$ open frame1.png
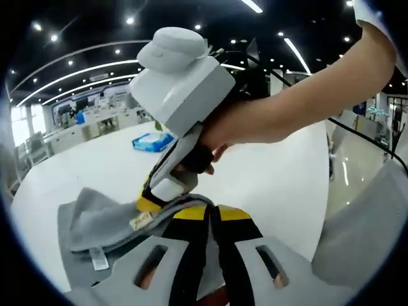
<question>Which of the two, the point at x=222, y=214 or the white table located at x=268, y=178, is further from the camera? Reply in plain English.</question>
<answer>Of the point at x=222, y=214 and the white table located at x=268, y=178, the more remote from the camera is the white table located at x=268, y=178.</answer>
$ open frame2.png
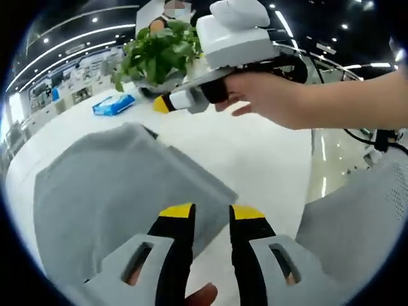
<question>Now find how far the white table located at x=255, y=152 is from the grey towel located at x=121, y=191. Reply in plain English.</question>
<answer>The estimated distance from the white table located at x=255, y=152 to the grey towel located at x=121, y=191 is 23.9 cm.</answer>
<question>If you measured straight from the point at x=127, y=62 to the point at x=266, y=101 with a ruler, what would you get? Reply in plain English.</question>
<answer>Going straight from the point at x=127, y=62 to the point at x=266, y=101 covers 50.2 cm.</answer>
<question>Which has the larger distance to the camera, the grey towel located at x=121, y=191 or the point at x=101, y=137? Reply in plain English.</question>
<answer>Between the grey towel located at x=121, y=191 and the point at x=101, y=137, the greater distance from the camera belongs to the point at x=101, y=137.</answer>
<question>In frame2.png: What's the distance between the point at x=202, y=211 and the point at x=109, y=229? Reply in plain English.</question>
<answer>The direct distance between the point at x=202, y=211 and the point at x=109, y=229 works out to 12.8 cm.</answer>
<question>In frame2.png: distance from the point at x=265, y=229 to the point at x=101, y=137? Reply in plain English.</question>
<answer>The straight-line distance between the point at x=265, y=229 and the point at x=101, y=137 is 36.3 cm.</answer>
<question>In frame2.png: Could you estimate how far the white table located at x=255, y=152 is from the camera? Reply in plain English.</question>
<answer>Along the camera's viewing axis, the white table located at x=255, y=152 is 24.5 cm out.</answer>
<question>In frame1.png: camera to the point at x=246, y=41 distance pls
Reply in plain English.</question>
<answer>The range from the camera to the point at x=246, y=41 is 323.7 cm.</answer>
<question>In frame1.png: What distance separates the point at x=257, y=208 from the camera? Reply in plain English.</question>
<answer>Relative to the camera, the point at x=257, y=208 sits at a depth of 22.9 cm.</answer>
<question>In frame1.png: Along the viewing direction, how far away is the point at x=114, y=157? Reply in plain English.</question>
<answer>Seen from the camera, the point at x=114, y=157 lies at a depth of 46.0 cm.</answer>
